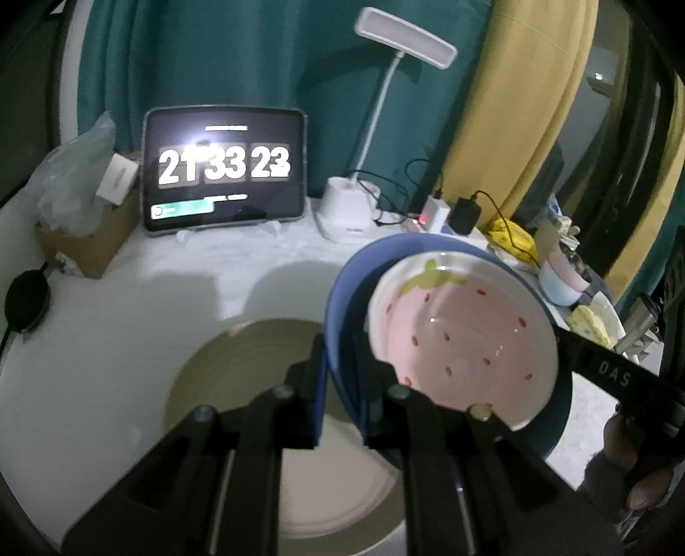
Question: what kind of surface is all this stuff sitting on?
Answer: a white tabletop

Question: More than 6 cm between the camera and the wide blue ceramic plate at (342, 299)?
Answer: Yes

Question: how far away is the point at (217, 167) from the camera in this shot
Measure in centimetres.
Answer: 31.1 cm

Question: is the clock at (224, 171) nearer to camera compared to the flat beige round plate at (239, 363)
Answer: No

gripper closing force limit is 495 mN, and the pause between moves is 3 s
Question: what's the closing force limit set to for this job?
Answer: 495 mN

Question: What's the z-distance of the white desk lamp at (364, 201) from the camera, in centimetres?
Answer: 40.9 cm

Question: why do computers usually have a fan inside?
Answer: it blows hot air away so the parts don't overheat.

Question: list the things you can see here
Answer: a tablet showing the time, a lamp, a cardboard box, a plastic bag, a pink bowl, a blue dish, a beige plate, chargers, curtains and a gripper.

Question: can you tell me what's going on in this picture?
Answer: a gripper is holding a blue dish and a pink strawberry-patterned bowl above a cluttered white table with curtains behind it.

